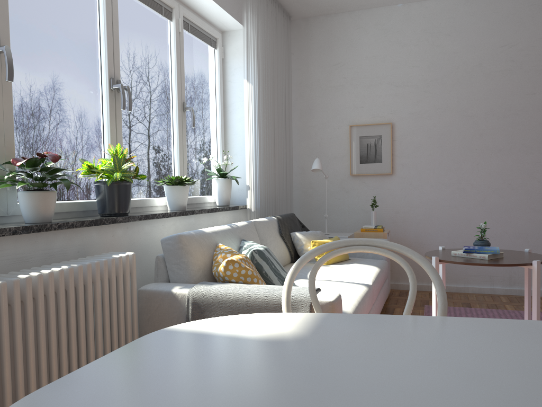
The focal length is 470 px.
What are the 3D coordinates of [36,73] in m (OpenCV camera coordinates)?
(-1.11, -0.65, 2.22)

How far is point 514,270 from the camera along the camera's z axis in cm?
453

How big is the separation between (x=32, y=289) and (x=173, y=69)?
7.08 feet

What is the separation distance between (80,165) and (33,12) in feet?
2.47

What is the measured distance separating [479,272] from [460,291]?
0.26 metres

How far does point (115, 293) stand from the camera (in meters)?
2.02

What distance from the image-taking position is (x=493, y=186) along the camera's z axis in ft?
14.9

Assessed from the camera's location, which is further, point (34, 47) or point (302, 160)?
point (302, 160)

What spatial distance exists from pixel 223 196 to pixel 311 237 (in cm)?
80

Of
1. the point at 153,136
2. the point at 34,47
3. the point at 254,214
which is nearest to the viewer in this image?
the point at 34,47

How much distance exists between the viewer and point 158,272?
2.40 meters

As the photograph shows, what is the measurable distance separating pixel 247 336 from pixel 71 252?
1.45 metres

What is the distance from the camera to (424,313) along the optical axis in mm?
3902

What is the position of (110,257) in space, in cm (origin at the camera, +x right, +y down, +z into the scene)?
(-69, 20, 202)

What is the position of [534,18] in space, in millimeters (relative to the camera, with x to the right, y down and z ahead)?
(2451, -1793, 4368)

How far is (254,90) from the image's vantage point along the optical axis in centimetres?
398

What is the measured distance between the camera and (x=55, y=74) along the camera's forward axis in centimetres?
234

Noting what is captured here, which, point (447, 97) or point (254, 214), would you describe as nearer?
point (254, 214)

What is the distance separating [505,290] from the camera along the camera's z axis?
14.9ft

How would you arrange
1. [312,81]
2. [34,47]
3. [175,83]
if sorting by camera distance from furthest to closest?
1. [312,81]
2. [175,83]
3. [34,47]

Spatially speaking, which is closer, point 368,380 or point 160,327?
point 368,380

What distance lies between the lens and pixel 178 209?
306 centimetres

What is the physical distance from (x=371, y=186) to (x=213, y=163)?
1.82 meters
